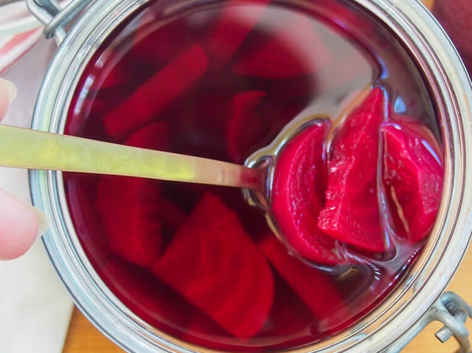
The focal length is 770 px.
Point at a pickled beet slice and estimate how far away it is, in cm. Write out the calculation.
Location: (356, 179)
Opposite edges: (350, 244), (372, 88)
Size in pixels = √((372 - 350)² + (244 - 88)²) = 158 px
Real size ≈ 4.2 cm
Depth = focal length × real size / size in pixels = 770 × 4.2 / 158 = 20.5 cm
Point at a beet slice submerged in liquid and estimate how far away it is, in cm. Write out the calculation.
Location: (218, 268)
Opposite edges: (188, 217), (255, 333)
Size in pixels = √((255 - 188)² + (333 - 217)²) = 134 px
Real size ≈ 3.7 cm
Depth = focal length × real size / size in pixels = 770 × 3.7 / 134 = 21.3 cm
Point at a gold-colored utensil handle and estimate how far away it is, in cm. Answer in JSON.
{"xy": [89, 156], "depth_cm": 15.6}
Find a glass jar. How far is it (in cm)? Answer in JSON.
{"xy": [427, 265], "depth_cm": 19.6}
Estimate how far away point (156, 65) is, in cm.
21.0
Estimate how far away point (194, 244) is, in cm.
20.9
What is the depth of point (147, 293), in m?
0.207
